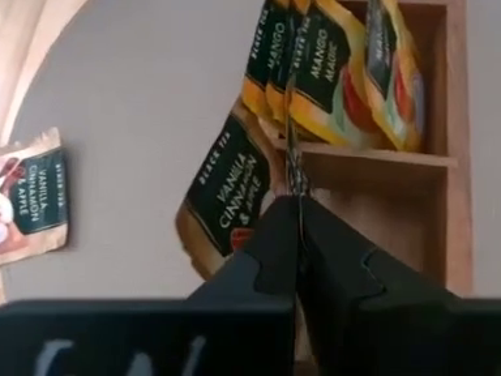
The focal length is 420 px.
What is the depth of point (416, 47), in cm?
19.4
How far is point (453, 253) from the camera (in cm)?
14.0
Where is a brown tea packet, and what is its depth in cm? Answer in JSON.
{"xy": [3, 212], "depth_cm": 22.1}
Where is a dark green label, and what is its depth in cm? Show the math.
Pixel: (230, 187)
Edge pixels: (200, 169), (261, 203)
Apparent size = sqrt((261 - 200)**2 + (203 - 169)**2) = 70 px
Physical size ~ 2.2 cm
Distance from the camera = focal length * physical size / apparent size = 420 * 2.2 / 70 = 13.2 cm
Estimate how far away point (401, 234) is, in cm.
18.0
